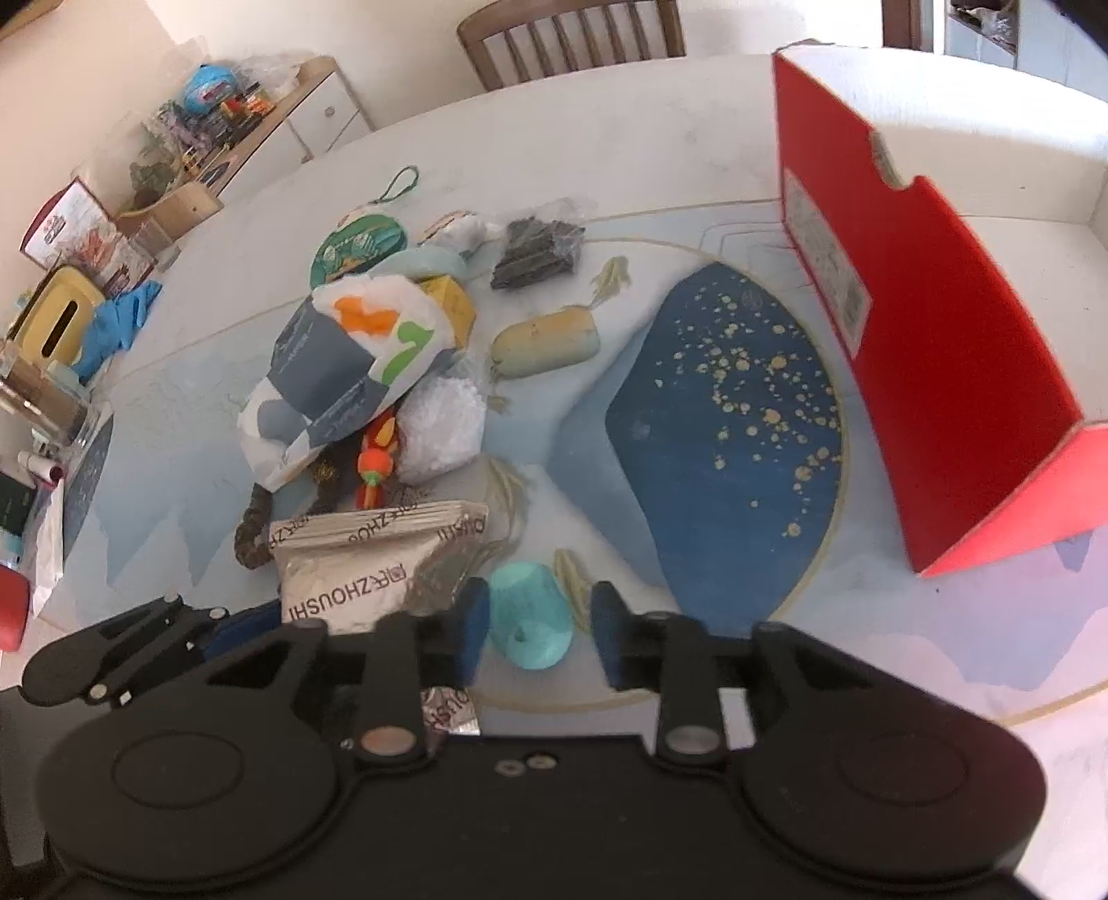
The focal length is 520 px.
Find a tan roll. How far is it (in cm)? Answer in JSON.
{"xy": [548, 340], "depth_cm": 23.6}
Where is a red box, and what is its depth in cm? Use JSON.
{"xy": [935, 347], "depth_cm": 11.7}
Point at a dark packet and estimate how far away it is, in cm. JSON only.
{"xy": [541, 253], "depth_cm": 25.9}
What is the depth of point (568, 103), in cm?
38.8
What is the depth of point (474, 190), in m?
0.351
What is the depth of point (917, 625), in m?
0.145
